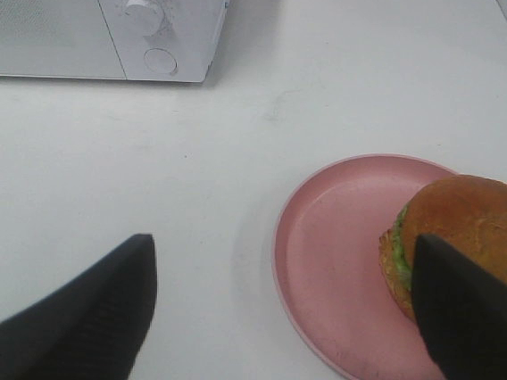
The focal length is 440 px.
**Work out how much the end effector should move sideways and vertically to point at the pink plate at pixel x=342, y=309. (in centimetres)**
Right: 4.8 centimeters, down: 17.0 centimeters

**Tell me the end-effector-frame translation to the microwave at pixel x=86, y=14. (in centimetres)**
Left: 19.9 centimeters, up: 3.6 centimeters, forward: 38.8 centimeters

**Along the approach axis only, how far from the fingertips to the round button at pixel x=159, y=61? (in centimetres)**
Approx. 40.8 centimeters

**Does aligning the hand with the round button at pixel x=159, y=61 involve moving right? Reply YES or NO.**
NO

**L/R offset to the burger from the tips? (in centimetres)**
Right: 13.0 centimeters

